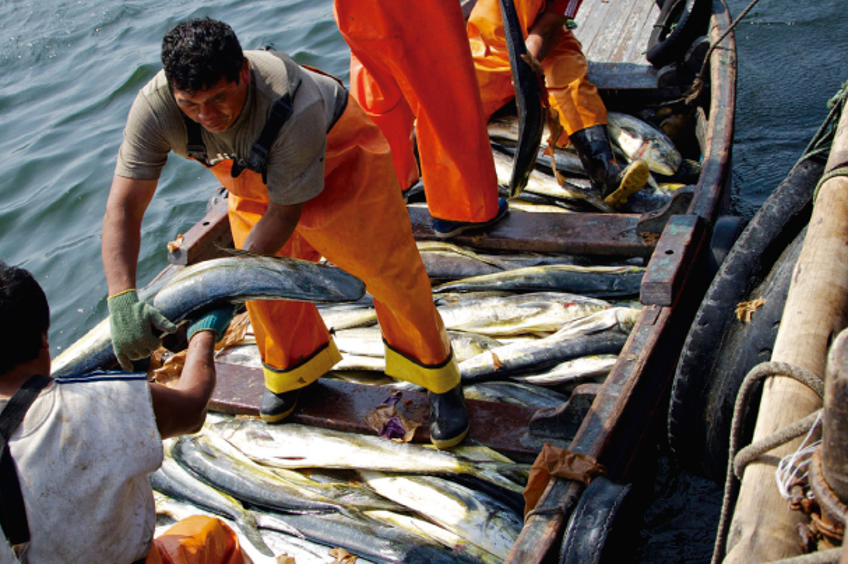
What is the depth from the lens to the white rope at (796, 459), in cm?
160.6
